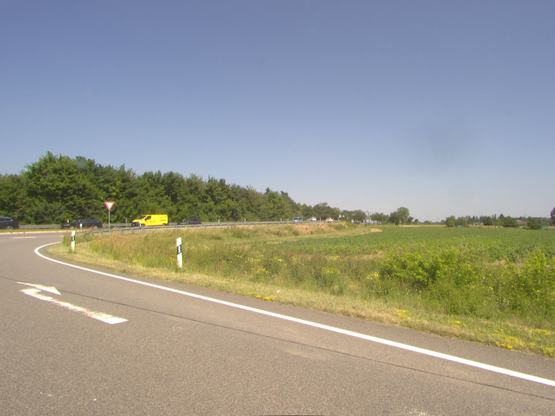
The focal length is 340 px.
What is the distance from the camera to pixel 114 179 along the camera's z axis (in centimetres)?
5575

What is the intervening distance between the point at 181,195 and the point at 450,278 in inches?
2477

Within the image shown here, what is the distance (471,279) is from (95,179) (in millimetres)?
55651

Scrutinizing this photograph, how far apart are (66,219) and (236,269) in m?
45.9

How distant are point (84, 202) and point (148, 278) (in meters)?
47.1

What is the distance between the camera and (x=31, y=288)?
753cm

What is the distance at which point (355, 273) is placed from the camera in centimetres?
968

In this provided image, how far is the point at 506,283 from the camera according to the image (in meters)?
7.94

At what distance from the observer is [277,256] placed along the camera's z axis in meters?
12.8

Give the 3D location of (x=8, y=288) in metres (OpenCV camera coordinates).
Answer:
(-5.76, 1.67, 7.53)

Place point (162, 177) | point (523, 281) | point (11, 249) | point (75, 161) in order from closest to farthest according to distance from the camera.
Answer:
point (523, 281) < point (11, 249) < point (75, 161) < point (162, 177)

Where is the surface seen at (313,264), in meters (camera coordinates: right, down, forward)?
(1.10, 1.68, 10.43)

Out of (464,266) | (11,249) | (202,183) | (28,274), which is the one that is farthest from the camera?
(202,183)

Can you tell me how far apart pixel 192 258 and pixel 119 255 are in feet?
14.0

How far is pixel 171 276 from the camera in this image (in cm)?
898

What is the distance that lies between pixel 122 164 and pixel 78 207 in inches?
512

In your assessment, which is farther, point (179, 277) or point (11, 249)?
point (11, 249)

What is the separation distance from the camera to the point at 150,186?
6266 cm

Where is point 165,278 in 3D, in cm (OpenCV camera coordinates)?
(-294, 178, 904)

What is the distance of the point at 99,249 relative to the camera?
18.7 meters

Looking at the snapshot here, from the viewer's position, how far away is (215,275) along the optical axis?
38.7 ft

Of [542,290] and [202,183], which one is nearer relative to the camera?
[542,290]

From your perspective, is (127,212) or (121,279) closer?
(121,279)
